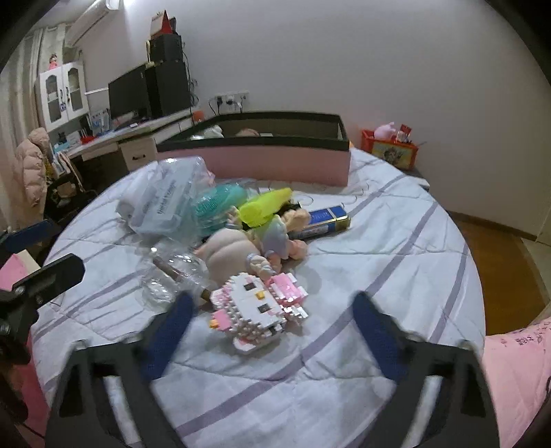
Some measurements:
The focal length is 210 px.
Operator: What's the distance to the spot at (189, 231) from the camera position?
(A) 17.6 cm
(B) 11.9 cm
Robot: (A) 17.6 cm
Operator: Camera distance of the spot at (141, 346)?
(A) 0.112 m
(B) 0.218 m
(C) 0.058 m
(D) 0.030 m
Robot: (C) 0.058 m
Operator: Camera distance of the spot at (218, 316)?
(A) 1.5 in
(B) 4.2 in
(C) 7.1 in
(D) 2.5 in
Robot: (B) 4.2 in
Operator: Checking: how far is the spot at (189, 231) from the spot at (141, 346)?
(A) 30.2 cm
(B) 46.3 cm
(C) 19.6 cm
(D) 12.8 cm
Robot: (D) 12.8 cm
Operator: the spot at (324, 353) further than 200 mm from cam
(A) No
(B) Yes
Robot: (A) No
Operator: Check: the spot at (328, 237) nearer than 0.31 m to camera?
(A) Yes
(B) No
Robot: (A) Yes
